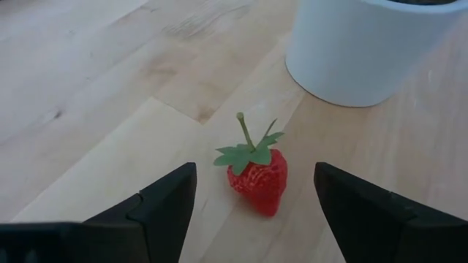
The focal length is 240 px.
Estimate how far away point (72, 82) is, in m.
0.178
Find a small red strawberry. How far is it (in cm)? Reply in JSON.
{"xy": [257, 168], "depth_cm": 11.4}
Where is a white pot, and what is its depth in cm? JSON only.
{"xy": [361, 40], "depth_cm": 13.8}
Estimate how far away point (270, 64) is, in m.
0.201
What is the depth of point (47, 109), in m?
0.163
